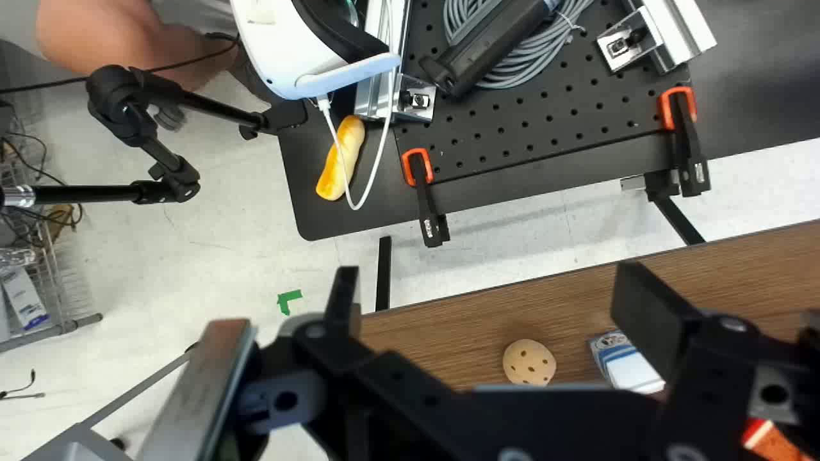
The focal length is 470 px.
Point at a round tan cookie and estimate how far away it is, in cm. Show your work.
Position in the image: (530, 363)
Edge pixels: (503, 359), (556, 365)
Span in the image = √((556 − 503)² + (365 − 359)²) = 53 px
True span ≈ 5.9 cm
Distance = focal length × true span / span in the image = 470 × 5.9 / 53 = 52.3 cm
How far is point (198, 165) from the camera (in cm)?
140.0
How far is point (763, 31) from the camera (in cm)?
47.5
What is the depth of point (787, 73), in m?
0.474
